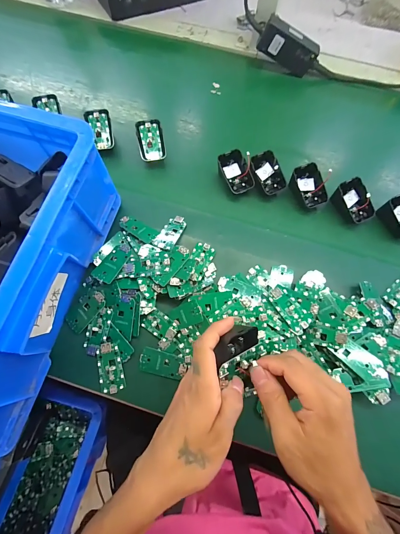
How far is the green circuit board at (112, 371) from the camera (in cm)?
35.0
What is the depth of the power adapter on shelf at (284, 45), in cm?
51.0
